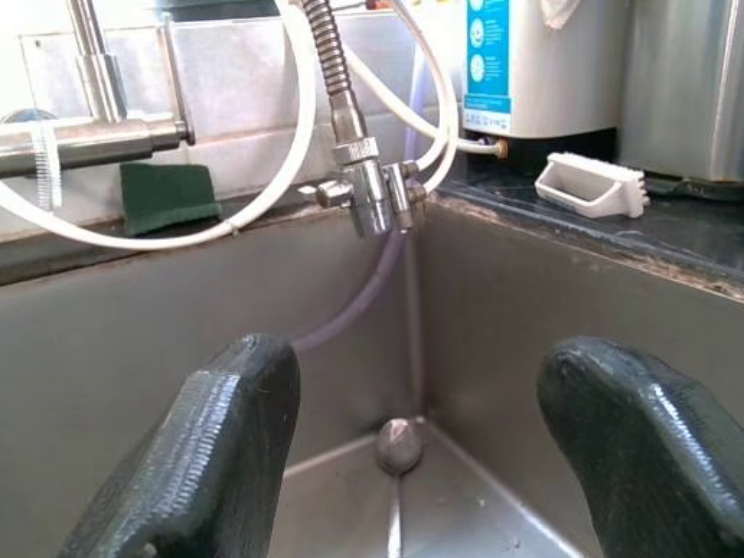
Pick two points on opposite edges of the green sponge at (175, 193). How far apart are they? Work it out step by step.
Actual span ≈ 6.0 cm
Endpoints: (123, 200), (212, 189)
Span in the image = √((212 - 123)² + (200 - 189)²) = 90 px
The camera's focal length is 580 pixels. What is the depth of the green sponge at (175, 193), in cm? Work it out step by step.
Depth = focal length × actual span / span in the image = 580 × 6.0 / 90 = 38.7 cm
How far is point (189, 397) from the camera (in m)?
0.072
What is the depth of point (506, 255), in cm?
37.0
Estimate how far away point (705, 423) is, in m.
0.067
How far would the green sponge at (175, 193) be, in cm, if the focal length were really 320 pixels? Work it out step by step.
Depth = focal length × actual span / span in the image = 320 × 6.0 / 90 = 21.3 cm
